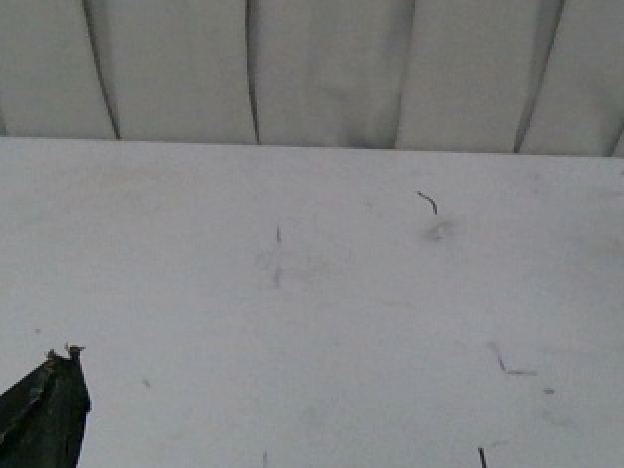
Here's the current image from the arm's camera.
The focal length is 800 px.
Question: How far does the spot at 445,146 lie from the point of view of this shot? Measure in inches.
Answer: The spot at 445,146 sits about 26.8 in away.

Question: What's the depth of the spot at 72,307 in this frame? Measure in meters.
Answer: Close to 0.505 m.

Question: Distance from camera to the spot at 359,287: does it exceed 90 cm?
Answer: no

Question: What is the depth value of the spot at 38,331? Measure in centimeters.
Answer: Maybe 48.4 cm.

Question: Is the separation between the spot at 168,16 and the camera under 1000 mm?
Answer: yes

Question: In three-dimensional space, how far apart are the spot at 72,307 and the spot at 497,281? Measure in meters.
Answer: Looks like 0.279 m.

